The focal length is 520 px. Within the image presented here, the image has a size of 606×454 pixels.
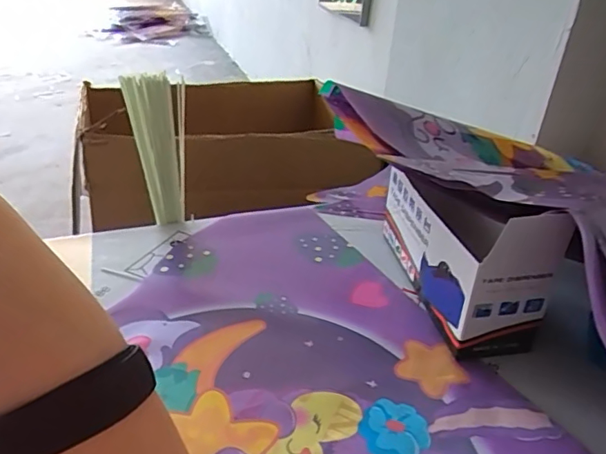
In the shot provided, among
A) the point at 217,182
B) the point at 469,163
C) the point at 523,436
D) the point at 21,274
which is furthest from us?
the point at 217,182

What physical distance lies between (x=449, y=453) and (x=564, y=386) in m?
0.146

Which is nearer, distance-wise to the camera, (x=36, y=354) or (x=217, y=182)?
(x=36, y=354)

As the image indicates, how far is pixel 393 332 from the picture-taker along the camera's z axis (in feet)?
1.594

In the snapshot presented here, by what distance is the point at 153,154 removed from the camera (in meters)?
0.589

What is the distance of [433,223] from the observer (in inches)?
18.78

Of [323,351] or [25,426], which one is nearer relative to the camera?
[25,426]

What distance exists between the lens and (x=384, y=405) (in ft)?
1.367

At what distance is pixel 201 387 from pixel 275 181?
64.7 cm

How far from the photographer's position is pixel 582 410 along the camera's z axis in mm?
444

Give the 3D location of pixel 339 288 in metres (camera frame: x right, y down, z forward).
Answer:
(0.038, 0.064, 0.539)

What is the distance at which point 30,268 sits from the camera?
20.4 centimetres

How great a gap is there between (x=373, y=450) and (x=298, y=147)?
28.00 inches

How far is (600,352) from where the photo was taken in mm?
465

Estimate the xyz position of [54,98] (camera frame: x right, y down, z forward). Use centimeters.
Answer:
(-118.8, -61.6, 247.9)

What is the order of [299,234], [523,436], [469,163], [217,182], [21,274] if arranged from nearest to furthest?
1. [21,274]
2. [523,436]
3. [469,163]
4. [299,234]
5. [217,182]

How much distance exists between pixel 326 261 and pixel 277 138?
46.5 centimetres

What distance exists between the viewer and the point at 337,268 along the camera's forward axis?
1.883 feet

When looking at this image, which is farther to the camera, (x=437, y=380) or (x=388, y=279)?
(x=388, y=279)

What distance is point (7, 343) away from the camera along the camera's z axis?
0.648ft

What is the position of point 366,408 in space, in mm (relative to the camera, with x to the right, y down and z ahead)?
(51, 145, 416)

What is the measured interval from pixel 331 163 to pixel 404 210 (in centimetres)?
48.1

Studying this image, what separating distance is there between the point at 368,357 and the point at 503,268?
13.8cm
